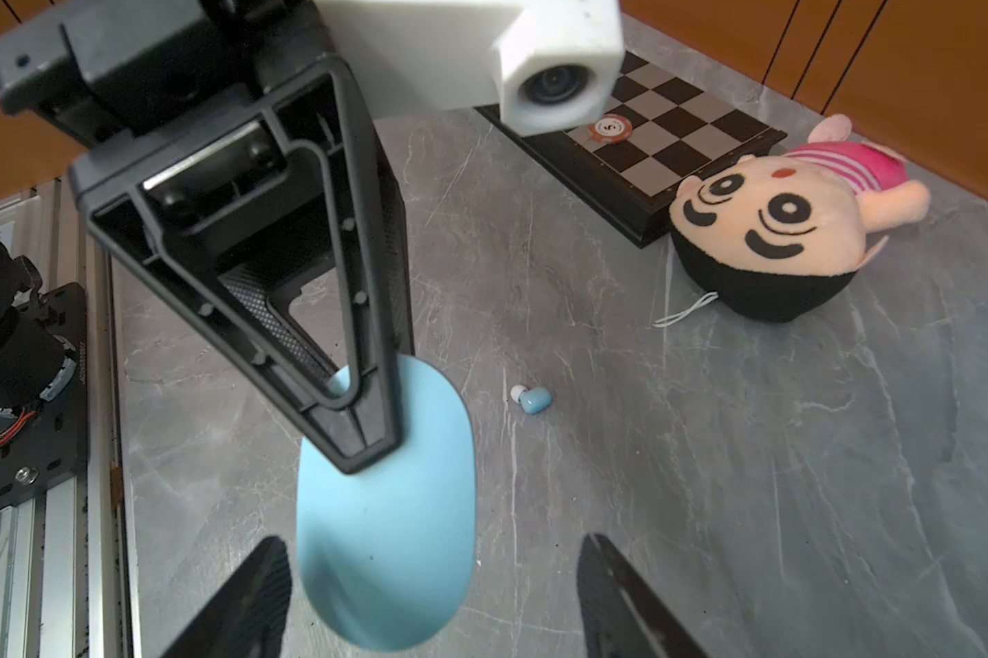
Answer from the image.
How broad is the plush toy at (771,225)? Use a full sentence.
Edge to edge, the plush toy at (771,225) spans 96 millimeters.
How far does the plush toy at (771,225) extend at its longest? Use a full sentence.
The object referred to as the plush toy at (771,225) is roughly 166 millimeters long.
